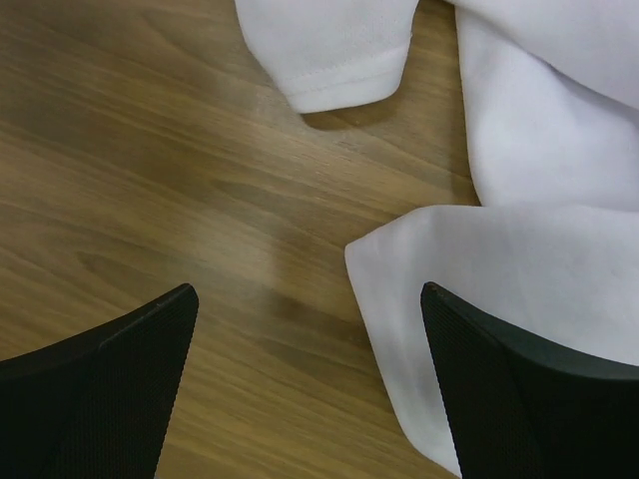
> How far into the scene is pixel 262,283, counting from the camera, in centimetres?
20.9
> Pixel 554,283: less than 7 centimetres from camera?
no
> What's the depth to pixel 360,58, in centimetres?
15.6
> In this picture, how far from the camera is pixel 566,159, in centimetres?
15.9
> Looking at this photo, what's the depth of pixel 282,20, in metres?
0.163
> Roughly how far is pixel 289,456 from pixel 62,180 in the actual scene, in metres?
0.201
